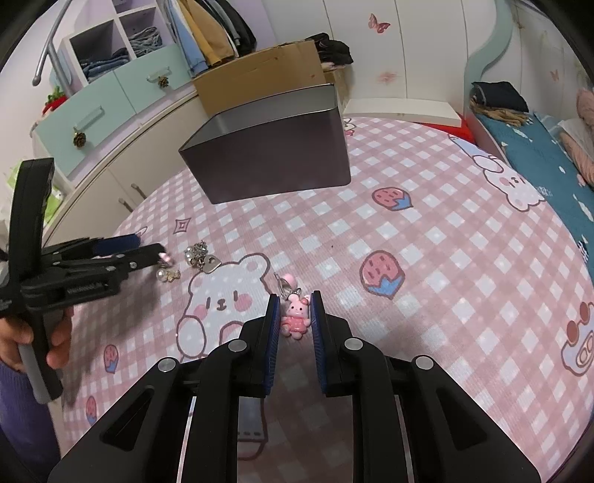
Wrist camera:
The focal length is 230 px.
**Question:** From where this photo was taken, how far away is the table at pixel x=309, y=229?
A. 16.7 cm
B. 27.0 cm
**Answer:** A

**Question:** What depth does the camera see the pink bunny charm at pixel x=295, y=320 at?
A. 5.9 cm
B. 12.4 cm
C. 8.5 cm
**Answer:** B

**Question:** How far from the camera would you say pixel x=289, y=201 is?
A. 10.5 cm
B. 19.4 cm
**Answer:** B

**Question:** Would you say pixel x=293, y=383 is behind pixel x=377, y=83, depth-wise, from the camera's view?
A. No
B. Yes
**Answer:** A

**Question:** How far does the camera sit from pixel x=275, y=394?
A. 7.0 cm
B. 10.3 cm
**Answer:** B

**Question:** How far back from the lens is pixel x=273, y=197?
A. 20.3 cm
B. 57.7 cm
C. 34.2 cm
**Answer:** A

